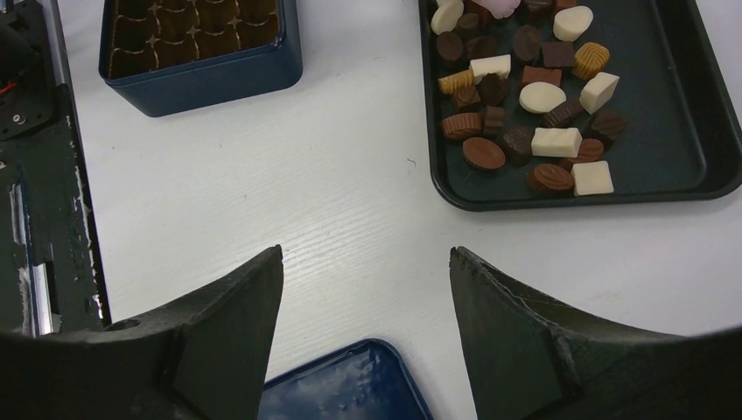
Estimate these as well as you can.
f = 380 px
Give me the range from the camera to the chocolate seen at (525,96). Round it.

33 cm

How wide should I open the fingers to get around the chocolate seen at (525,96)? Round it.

4 cm

